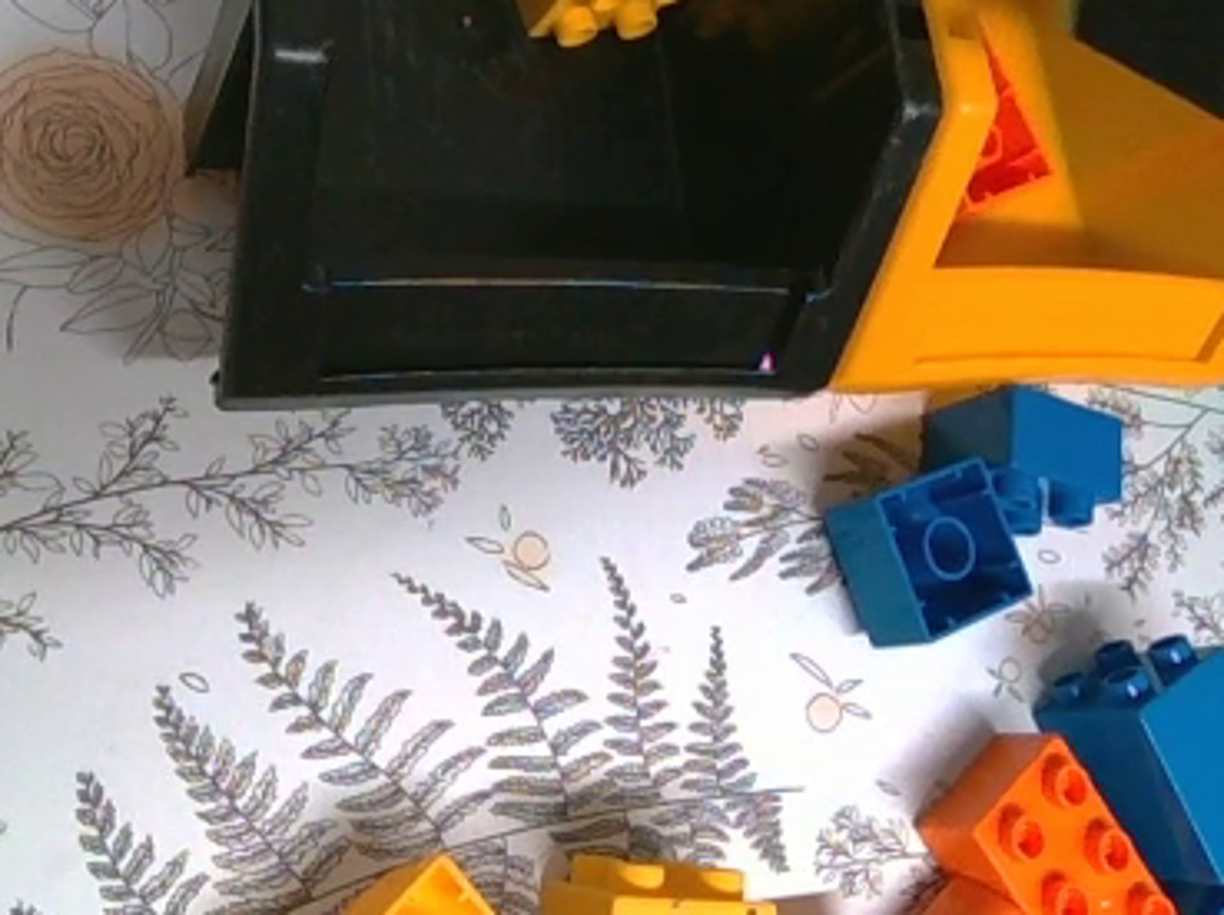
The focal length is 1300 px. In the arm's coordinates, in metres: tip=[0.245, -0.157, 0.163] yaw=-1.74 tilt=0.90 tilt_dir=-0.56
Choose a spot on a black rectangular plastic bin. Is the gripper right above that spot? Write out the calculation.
Black rectangular plastic bin: pixel (485, 207)
Going straight down, the gripper lands at: (223, 778)
Gap right in the image: about 0.045 m
Gap up in the image: about 0.113 m
Image right, in the arm's axes = (cos(yaw), sin(yaw)) = (cos(-1.74), sin(-1.74)) = (-0.168, -0.986)
Image up, in the arm's axes = (-sin(yaw), cos(yaw)) = (0.986, -0.168)
Move = gap right * image right + gap up * image up = 0.045 * (-0.168, -0.986) + 0.113 * (0.986, -0.168) = (0.104, -0.063) m
New position = tip + move = (0.245, -0.157) + (0.104, -0.063) = (0.349, -0.220) m
Distance to move = sqrt(0.104^2 + (-0.063)^2) = 0.122 m
Lined up (within 0.02 m)? 0.122 >= 0.02, so no
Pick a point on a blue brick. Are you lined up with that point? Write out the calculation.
Blue brick: pixel (1156, 724)
Going straight down, the gripper lands at: (223, 778)
Gap right in the image: about 0.184 m
Gap up in the image: about 0.008 m
Image right, in the arm's axes = (cos(yaw), sin(yaw)) = (cos(-1.74), sin(-1.74)) = (-0.168, -0.986)
Image up, in the arm's axes = (-sin(yaw), cos(yaw)) = (0.986, -0.168)
Move = gap right * image right + gap up * image up = 0.184 * (-0.168, -0.986) + 0.008 * (0.986, -0.168) = (-0.023, -0.183) m
New position = tip + move = (0.245, -0.157) + (-0.023, -0.183) = (0.222, -0.340) m
Distance to move = sqrt((-0.023)^2 + (-0.183)^2) = 0.184 m
Lined up (within 0.02 m)? 0.184 >= 0.02, so no
